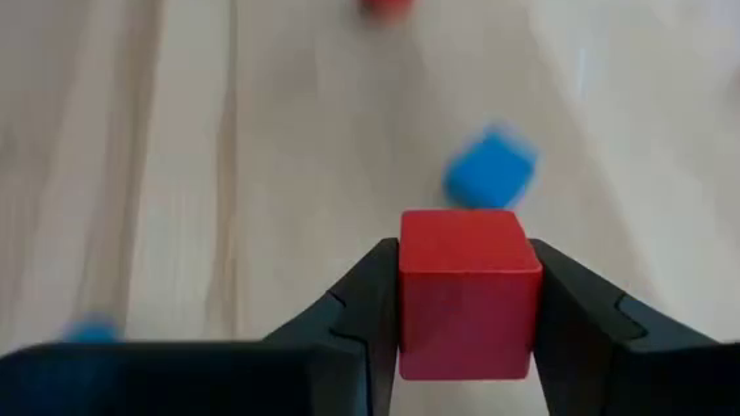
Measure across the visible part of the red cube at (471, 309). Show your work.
True size ≈ 4.0 cm
Endpoints: (471, 210), (471, 379)
Size in the image = 379 - 210 = 169 px
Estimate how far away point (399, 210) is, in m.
0.21
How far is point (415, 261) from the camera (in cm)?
8.9
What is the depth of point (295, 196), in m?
0.21
